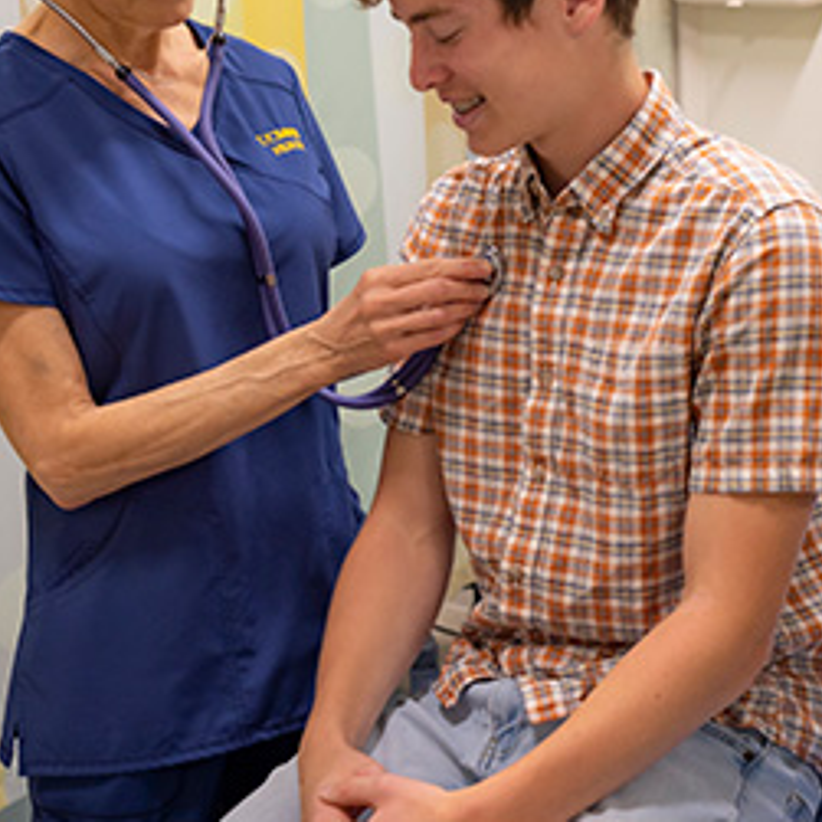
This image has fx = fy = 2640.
measured distance the blue scrub top located at 149,316 to the stethoscope located at 227,178 (m) ... 0.14
distance camera to the spot at 309,18 (m) ... 3.54
the plaid button-up shirt located at 646,411–the spot at 198,502 distance (m) ... 0.48
measured depth of the stethoscope located at 227,178 (m) ... 2.28
3D distance between the spot at 735,70 and the spot at 309,18 (m) ... 0.88
nearer to lens (the spot at 735,70 / the plaid button-up shirt located at 646,411) ... plaid button-up shirt located at 646,411
viewer distance to the blue scrub top located at 149,316 (m) ... 2.22
